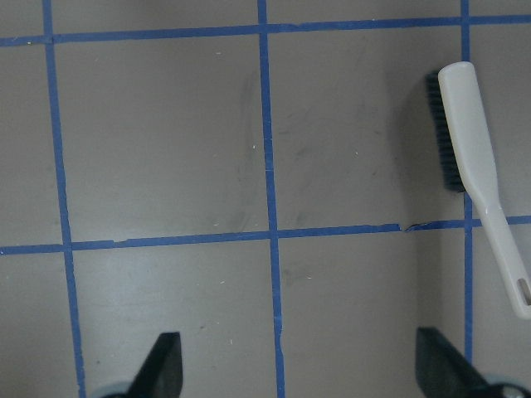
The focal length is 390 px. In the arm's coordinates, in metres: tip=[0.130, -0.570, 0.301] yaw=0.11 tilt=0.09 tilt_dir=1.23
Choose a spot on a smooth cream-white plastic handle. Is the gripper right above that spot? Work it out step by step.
Smooth cream-white plastic handle: at (458, 80)
Spot straight below the gripper: (270, 242)
Error right in the picture ≈ 0.200 m
Error up in the picture ≈ 0.174 m
Picture right, in the arm's axes = (cos(yaw), sin(yaw)) = (cos(0.11), sin(0.11)) = (0.994, 0.110)
Picture up, in the arm's axes = (-sin(yaw), cos(yaw)) = (-0.110, 0.994)
Move = error right × picture right + error up × picture up = 0.200 × (0.994, 0.110) + 0.174 × (-0.110, 0.994) = (0.180, 0.195) m
Target = tip + move = (0.130, -0.570) + (0.180, 0.195) = (0.310, -0.375) m
Distance to move = √(0.180² + 0.195²) = 0.265 m
Lined up (within 0.02 m)? 0.265 ≥ 0.02, so no
